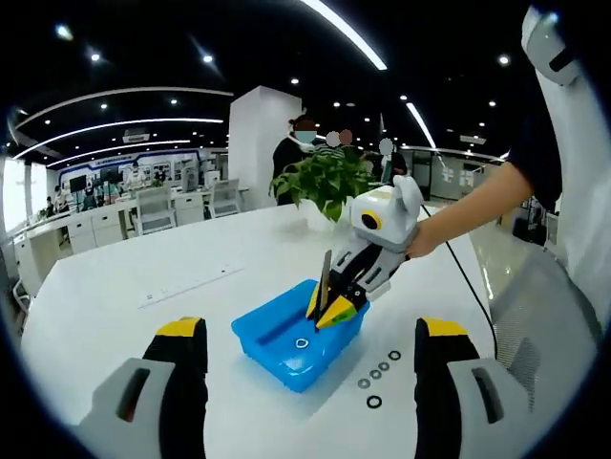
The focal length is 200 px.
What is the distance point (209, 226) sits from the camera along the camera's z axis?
88.2 cm

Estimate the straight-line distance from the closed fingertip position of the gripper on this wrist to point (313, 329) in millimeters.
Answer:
197

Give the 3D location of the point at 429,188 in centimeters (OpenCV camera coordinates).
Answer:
(326.7, -113.5, 471.3)

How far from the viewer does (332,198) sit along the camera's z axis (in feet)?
2.294

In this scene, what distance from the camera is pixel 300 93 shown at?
3379mm

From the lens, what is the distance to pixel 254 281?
429 mm

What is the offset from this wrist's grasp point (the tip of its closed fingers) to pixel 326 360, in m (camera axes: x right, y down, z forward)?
(0.016, 0.093, 0.083)

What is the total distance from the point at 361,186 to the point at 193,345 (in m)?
0.696

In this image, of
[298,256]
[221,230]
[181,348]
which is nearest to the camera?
[181,348]

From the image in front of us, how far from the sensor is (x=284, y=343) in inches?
10.08

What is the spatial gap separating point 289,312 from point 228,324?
106 millimetres

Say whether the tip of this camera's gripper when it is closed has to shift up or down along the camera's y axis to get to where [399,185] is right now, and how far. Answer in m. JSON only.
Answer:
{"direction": "up", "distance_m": 0.111}

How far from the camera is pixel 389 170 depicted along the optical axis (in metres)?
1.874

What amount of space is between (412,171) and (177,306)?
5.852m

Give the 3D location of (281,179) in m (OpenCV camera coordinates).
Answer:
(-0.108, -0.197, 0.753)

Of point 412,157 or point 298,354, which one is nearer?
point 298,354

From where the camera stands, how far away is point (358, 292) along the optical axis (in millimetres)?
214

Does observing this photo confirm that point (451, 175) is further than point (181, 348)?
Yes

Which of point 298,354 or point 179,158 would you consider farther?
point 179,158

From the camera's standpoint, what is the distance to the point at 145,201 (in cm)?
169.9

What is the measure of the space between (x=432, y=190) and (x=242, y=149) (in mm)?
4799

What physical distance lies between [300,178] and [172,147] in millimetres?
5977

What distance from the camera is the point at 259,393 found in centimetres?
17.2

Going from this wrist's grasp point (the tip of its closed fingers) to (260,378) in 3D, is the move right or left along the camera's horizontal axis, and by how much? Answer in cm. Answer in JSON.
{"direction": "left", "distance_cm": 6.4}

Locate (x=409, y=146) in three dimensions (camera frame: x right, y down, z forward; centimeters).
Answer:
(285.9, -239.5, 490.5)

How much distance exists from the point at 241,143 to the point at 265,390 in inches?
145.53

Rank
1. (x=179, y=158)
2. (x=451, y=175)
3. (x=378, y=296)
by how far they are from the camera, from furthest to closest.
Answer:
(x=179, y=158)
(x=451, y=175)
(x=378, y=296)
